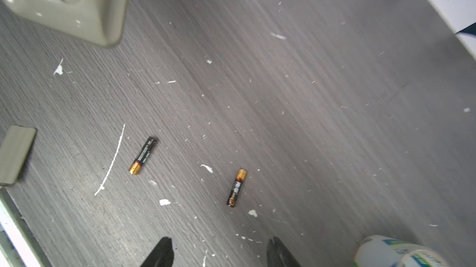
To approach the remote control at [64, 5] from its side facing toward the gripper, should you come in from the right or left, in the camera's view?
right

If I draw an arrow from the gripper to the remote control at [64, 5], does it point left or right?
left

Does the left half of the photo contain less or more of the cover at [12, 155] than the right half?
more

